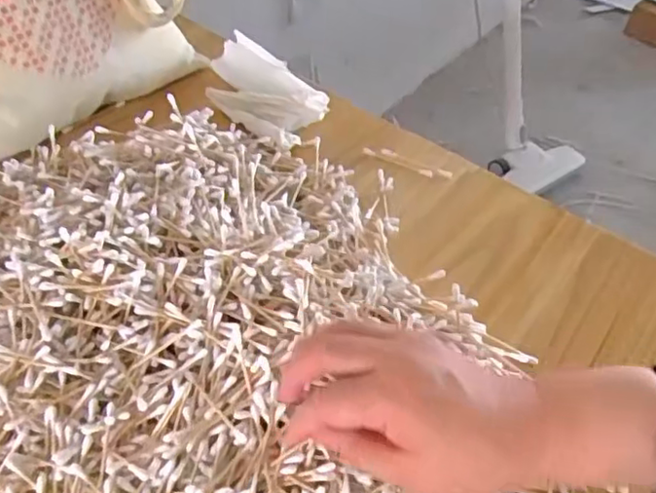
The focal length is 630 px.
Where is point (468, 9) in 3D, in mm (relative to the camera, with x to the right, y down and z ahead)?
(339, -571, 1530)

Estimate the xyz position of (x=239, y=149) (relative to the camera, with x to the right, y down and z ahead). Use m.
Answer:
(-0.079, -0.087, 0.570)

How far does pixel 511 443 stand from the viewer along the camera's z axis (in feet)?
1.02

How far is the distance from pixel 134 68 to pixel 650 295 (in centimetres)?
51.2

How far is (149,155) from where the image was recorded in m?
0.54

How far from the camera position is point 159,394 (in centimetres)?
40.8

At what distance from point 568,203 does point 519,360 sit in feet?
3.18

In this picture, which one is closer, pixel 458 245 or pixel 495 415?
pixel 495 415

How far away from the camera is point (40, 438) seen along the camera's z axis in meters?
0.40

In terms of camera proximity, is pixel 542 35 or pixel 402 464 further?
pixel 542 35

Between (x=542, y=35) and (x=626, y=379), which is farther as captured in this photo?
(x=542, y=35)

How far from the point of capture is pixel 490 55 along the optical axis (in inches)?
61.46

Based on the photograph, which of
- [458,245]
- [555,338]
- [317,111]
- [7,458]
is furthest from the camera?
[317,111]

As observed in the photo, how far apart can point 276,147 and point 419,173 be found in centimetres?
14.2

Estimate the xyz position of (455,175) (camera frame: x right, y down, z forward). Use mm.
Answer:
(123, -68, 615)

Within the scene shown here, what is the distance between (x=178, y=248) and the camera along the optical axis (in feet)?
1.57

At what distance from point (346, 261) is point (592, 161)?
109.6 cm

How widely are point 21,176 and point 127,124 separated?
148mm

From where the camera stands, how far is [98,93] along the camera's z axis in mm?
605

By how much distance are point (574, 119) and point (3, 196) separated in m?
1.31

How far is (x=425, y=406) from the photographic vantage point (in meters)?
0.31

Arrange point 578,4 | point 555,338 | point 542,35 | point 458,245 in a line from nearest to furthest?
1. point 555,338
2. point 458,245
3. point 542,35
4. point 578,4

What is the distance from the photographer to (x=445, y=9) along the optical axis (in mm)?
1518
